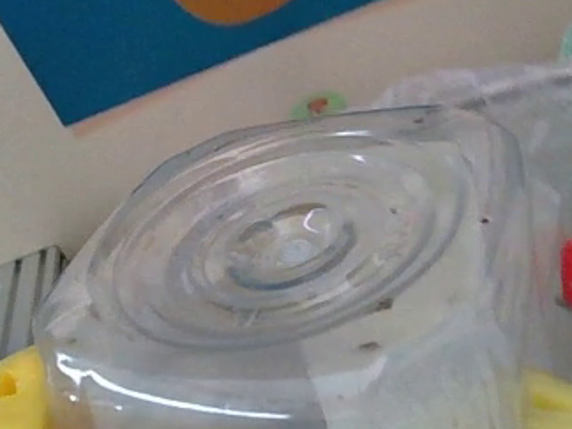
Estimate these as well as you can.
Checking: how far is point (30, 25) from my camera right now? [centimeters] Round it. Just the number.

60

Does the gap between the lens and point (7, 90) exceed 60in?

no

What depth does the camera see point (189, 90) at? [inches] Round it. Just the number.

26

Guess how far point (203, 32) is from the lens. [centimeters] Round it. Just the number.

63

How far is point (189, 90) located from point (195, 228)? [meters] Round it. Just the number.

0.58

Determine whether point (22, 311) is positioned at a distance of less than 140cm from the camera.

yes

